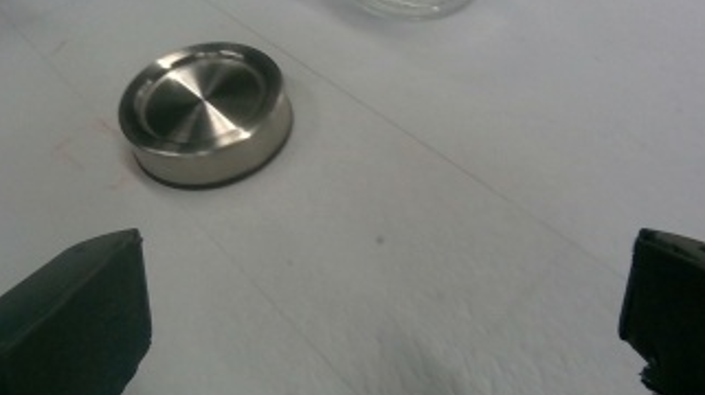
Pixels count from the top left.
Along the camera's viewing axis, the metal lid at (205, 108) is 20 cm out.
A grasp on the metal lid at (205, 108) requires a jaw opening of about 7 cm.
